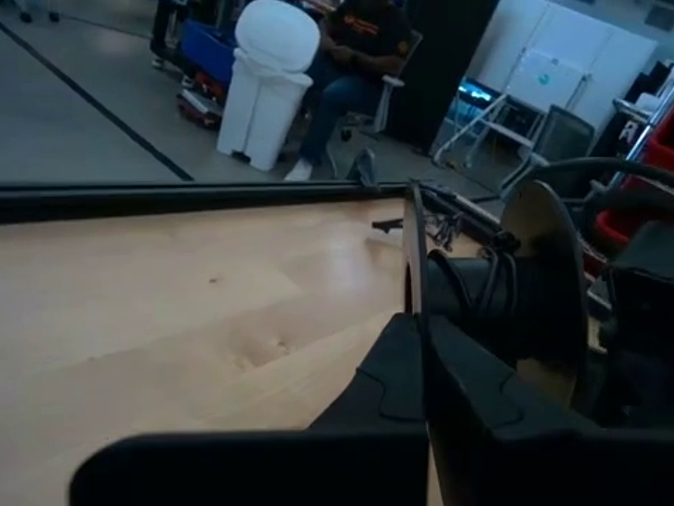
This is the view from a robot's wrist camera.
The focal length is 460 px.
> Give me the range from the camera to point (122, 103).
roughly 291.4 cm
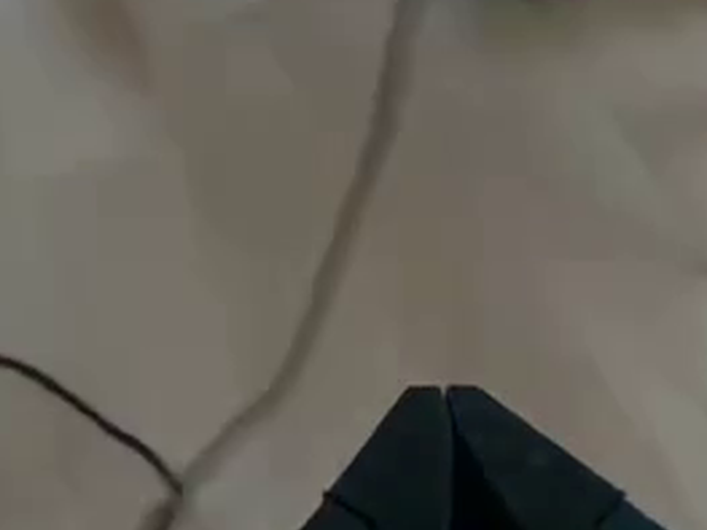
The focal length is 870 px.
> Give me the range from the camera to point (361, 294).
roughly 23.9 cm
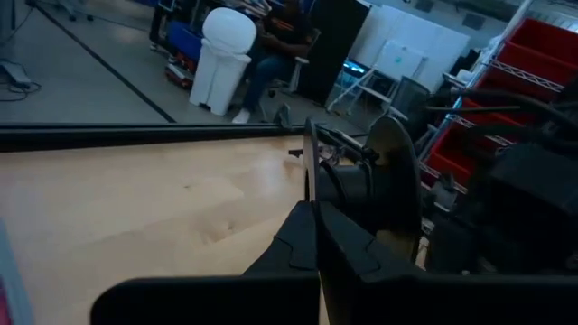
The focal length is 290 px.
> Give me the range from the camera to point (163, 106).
roughly 244.7 cm
